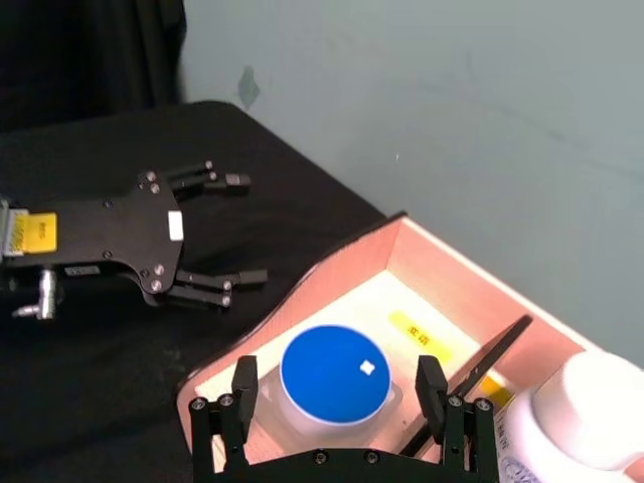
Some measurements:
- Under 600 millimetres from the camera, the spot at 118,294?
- yes
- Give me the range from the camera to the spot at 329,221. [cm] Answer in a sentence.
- The z-distance from the camera to the spot at 329,221 is 50.9 centimetres.
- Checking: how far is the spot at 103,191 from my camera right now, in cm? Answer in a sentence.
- The depth of the spot at 103,191 is 49.8 centimetres.
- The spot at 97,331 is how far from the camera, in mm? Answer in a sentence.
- Relative to the camera, the spot at 97,331 sits at a depth of 346 millimetres.
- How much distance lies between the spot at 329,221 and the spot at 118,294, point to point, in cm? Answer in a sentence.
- A string stretched from the spot at 329,221 to the spot at 118,294 would measure 25.5 centimetres.
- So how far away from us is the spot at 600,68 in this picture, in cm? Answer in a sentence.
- Looking through the camera, the spot at 600,68 is about 30.2 centimetres away.
